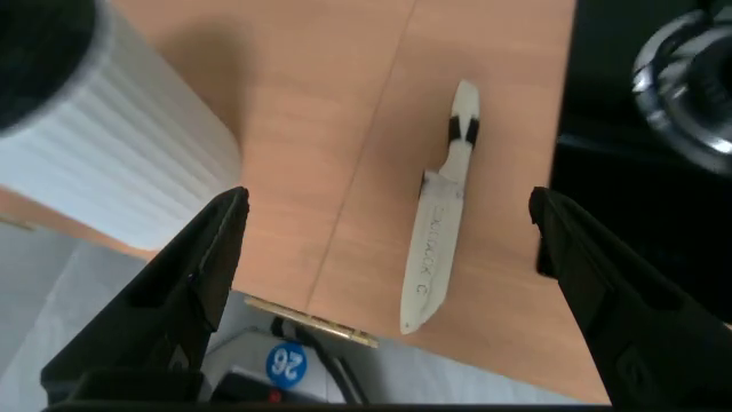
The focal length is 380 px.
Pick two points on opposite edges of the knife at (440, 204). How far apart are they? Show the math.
Real size ≈ 27.7 cm
Edges: (417, 330), (463, 81)
Apparent size = √((463 - 417)² + (330 - 81)²) = 253 px
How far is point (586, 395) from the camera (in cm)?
31.7
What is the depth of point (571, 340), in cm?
33.5
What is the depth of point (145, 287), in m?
0.080
